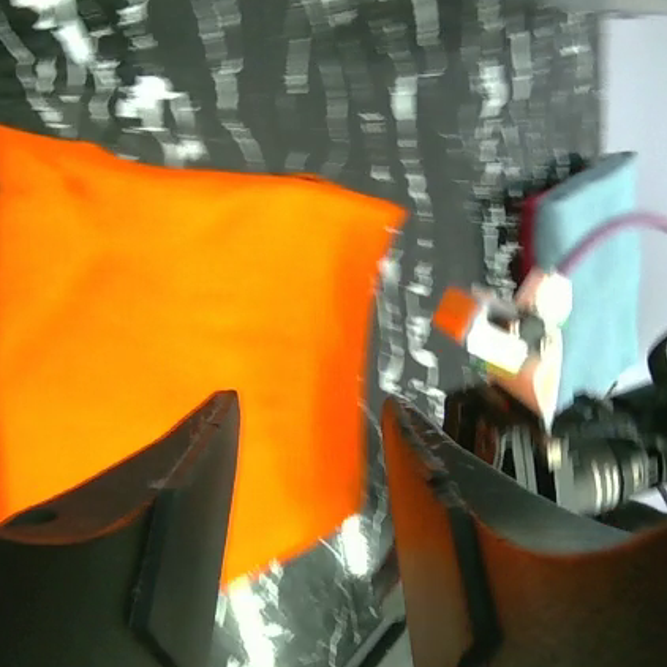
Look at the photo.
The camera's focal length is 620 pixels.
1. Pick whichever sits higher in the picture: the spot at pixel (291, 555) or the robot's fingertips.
the robot's fingertips
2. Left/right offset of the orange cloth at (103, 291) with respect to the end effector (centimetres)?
8.0 cm to the left
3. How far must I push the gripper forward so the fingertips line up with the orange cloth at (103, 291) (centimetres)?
7.9 cm
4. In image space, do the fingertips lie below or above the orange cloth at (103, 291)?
below
